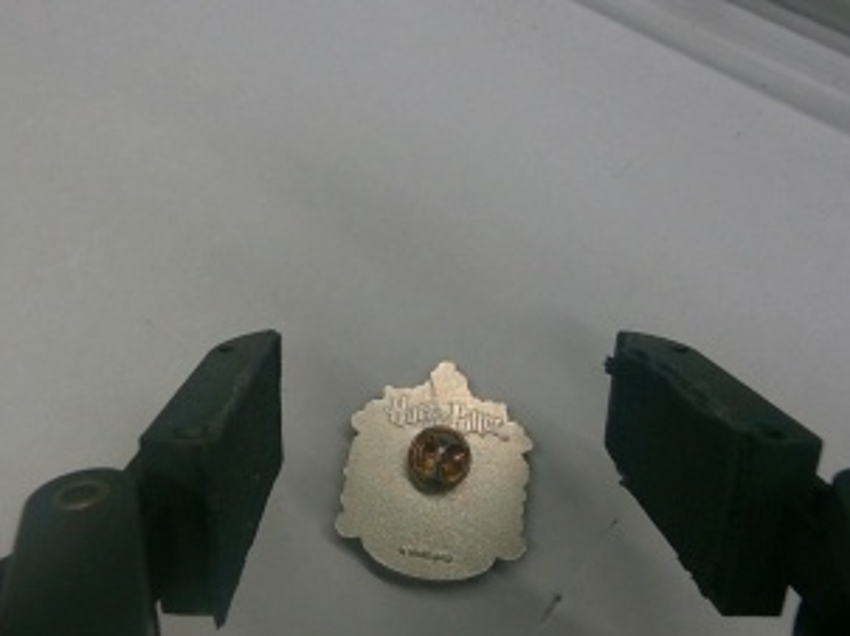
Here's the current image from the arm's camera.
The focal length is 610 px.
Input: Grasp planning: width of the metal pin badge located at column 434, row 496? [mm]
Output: 34
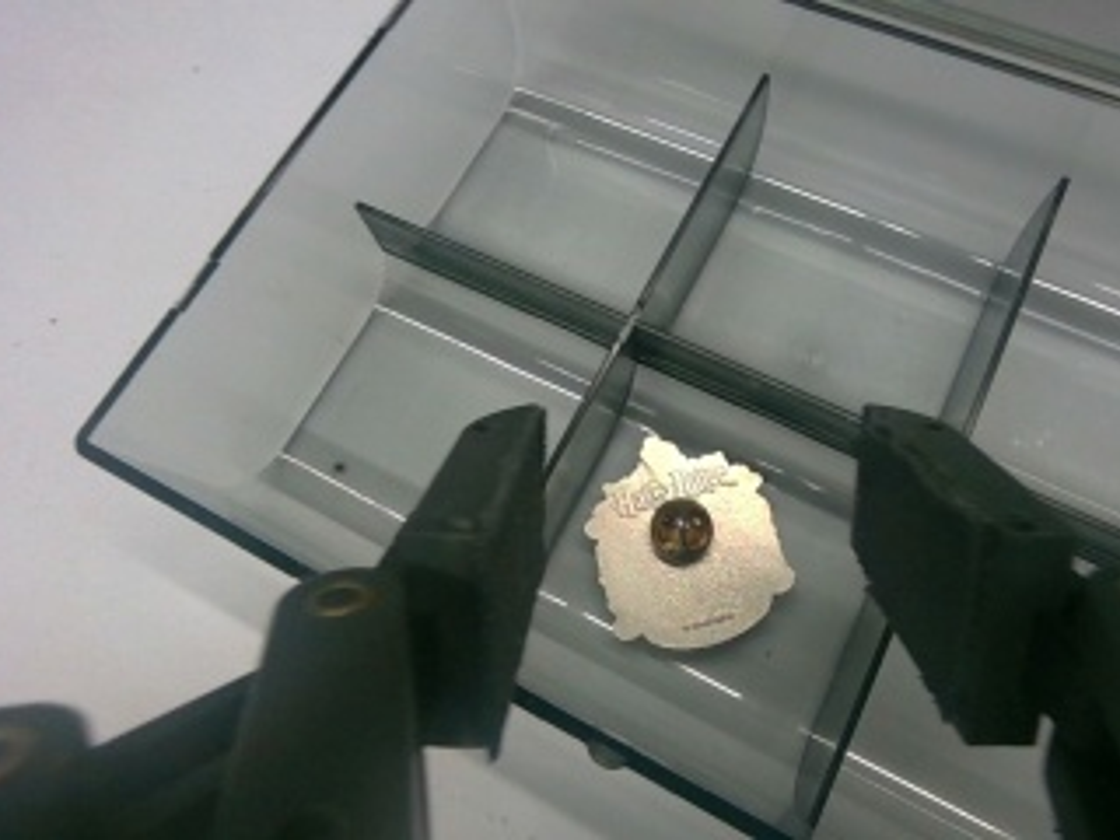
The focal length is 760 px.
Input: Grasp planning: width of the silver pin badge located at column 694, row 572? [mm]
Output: 32
